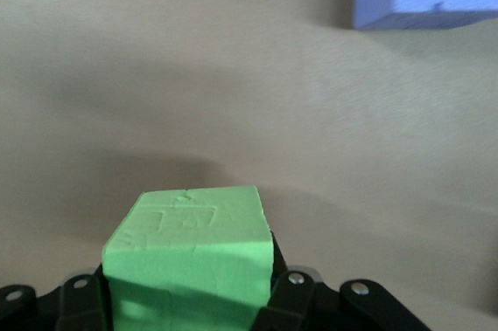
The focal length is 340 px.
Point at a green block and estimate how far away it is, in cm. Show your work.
Pixel: (187, 258)
Opposite edges: (102, 258), (272, 258)
Size in pixels = 272 - 102 = 170 px
Physical size ≈ 5.7 cm
Distance from the camera = focal length × physical size / size in pixels = 340 × 5.7 / 170 = 11.4 cm
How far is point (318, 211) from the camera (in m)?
0.223
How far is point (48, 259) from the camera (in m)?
0.241
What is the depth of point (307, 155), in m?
0.219
